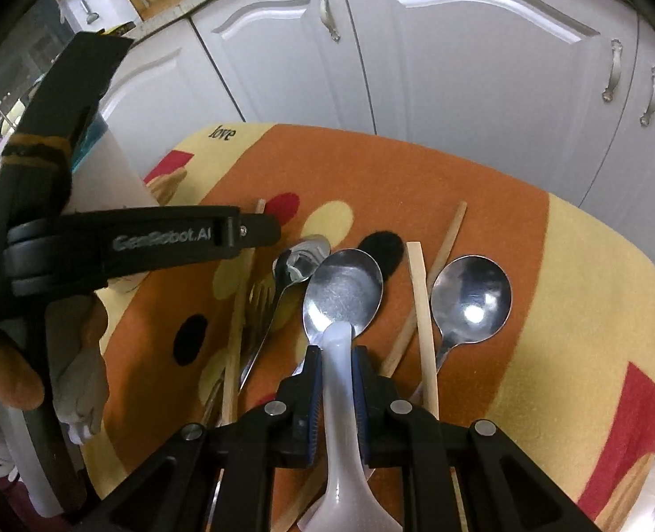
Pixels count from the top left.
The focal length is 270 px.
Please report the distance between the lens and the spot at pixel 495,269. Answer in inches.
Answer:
4 in
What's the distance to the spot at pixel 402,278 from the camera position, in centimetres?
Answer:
14 cm
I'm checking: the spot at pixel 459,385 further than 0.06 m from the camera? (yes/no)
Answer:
yes
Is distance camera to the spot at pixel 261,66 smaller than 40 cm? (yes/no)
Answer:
no
